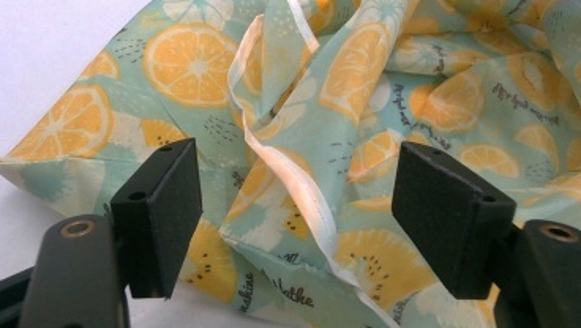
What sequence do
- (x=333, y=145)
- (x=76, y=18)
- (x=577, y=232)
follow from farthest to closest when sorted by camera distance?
(x=76, y=18) > (x=333, y=145) > (x=577, y=232)

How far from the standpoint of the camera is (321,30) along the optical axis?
0.18 metres

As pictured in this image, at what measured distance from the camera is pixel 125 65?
0.16 metres

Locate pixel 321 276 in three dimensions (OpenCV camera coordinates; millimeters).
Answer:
(8, 29, 88)

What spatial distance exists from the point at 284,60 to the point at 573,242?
11.6 cm

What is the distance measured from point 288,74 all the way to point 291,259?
80 millimetres

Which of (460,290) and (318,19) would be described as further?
(318,19)

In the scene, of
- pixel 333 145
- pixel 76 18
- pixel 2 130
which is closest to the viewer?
pixel 333 145

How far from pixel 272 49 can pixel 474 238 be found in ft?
0.36

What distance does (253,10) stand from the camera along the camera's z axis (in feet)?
0.64

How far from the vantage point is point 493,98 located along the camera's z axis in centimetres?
21.5

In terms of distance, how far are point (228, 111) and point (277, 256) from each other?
0.09 m

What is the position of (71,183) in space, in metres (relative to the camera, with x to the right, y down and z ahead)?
(-0.083, 0.008, 0.126)

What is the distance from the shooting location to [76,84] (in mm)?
150

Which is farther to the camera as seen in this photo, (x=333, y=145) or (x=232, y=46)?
(x=232, y=46)

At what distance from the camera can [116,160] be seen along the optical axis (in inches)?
5.27

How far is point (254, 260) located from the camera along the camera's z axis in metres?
0.11

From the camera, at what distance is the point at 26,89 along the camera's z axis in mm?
172

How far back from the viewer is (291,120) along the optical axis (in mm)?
120

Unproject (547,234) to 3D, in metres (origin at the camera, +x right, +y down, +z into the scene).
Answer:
(0.050, 0.014, 0.069)

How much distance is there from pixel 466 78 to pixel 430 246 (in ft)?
0.56

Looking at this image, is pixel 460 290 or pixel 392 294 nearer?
pixel 460 290

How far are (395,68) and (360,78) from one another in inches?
4.53
